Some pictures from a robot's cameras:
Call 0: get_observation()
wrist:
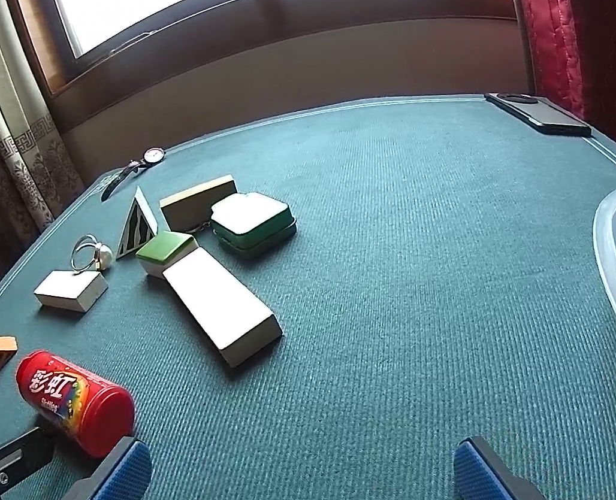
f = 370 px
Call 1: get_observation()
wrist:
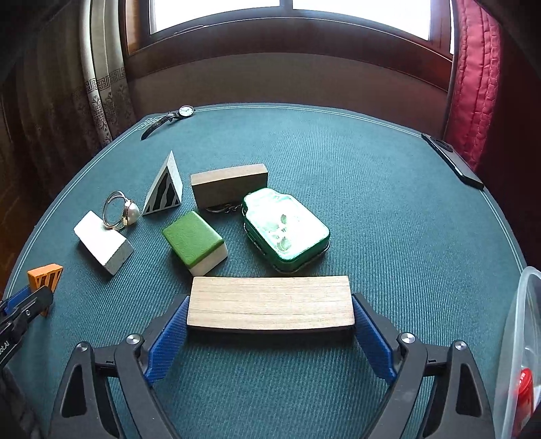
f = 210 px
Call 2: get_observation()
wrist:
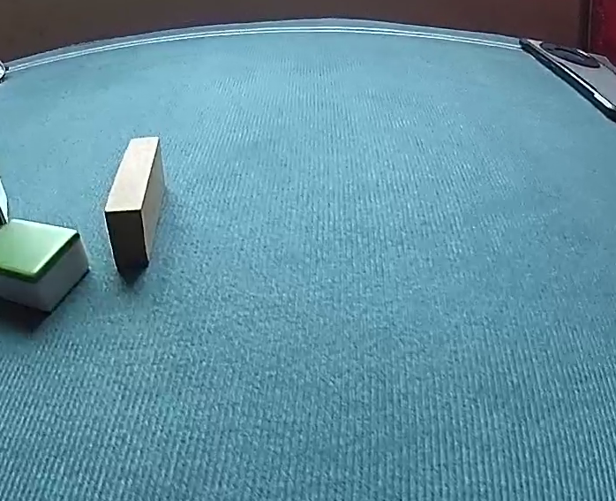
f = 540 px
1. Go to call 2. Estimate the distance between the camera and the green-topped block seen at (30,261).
About 18.1 cm from the camera.
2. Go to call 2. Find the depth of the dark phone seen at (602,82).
Roughly 39.6 cm from the viewpoint.
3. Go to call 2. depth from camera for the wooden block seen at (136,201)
Roughly 19.5 cm.
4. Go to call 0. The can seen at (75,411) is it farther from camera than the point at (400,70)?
no
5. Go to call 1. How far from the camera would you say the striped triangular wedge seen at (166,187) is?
15.6 cm.
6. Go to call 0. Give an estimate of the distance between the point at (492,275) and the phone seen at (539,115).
My estimate is 31.0 cm.
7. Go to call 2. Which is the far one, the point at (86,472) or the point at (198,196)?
The point at (198,196) is farther.
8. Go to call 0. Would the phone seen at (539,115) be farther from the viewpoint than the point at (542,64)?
no
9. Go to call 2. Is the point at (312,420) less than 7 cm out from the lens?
no
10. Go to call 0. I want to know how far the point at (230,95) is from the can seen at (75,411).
They're about 68.4 cm apart.
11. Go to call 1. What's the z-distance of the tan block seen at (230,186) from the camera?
Roughly 15.4 cm from the viewpoint.
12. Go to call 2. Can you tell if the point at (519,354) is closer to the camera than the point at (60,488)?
no
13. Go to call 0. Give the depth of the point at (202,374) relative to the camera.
16.2 cm or so.
